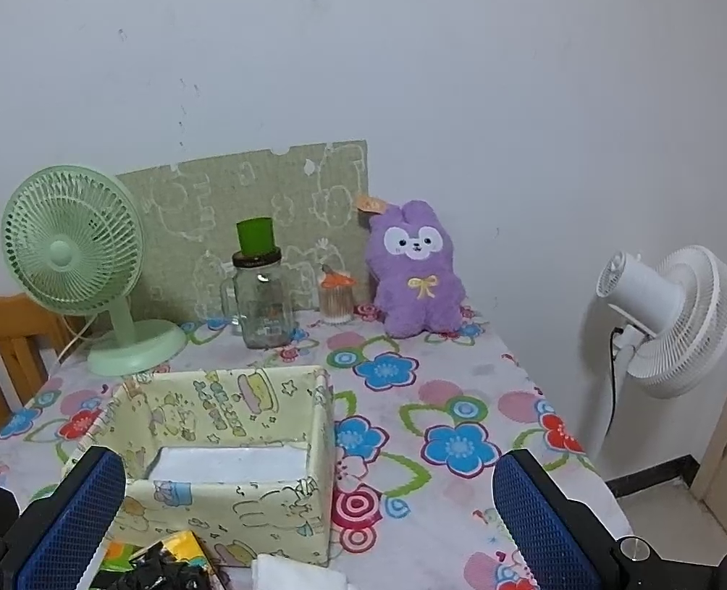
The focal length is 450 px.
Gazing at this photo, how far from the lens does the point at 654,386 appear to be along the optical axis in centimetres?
65.6

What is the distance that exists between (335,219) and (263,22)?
35.8 cm

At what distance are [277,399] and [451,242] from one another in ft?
1.380

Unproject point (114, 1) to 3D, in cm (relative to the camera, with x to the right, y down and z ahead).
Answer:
(-40.0, -51.7, 55.2)

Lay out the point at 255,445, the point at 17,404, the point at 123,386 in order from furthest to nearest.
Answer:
1. the point at 17,404
2. the point at 255,445
3. the point at 123,386

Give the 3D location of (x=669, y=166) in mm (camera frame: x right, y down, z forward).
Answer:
(671, -285, 774)

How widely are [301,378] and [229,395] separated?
0.071 metres

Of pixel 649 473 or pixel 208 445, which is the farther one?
pixel 649 473

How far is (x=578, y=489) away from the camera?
1.136 ft

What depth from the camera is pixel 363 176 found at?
723 mm

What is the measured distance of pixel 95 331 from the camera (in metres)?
0.737

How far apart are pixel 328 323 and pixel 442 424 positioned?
308 millimetres

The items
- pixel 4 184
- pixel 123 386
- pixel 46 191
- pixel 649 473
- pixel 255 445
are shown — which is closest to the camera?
pixel 123 386

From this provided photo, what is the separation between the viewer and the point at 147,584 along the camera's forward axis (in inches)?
7.97

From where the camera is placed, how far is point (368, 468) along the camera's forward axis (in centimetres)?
40.1

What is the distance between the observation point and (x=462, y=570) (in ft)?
0.928

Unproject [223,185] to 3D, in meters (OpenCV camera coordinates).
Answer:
(-0.228, -0.184, 0.700)

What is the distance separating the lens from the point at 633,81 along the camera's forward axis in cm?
70.5

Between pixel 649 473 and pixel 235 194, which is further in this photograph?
pixel 649 473

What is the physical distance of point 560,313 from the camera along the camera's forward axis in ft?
2.797

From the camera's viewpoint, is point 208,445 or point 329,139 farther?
point 329,139

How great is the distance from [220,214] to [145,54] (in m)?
0.315

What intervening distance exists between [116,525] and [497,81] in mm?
809
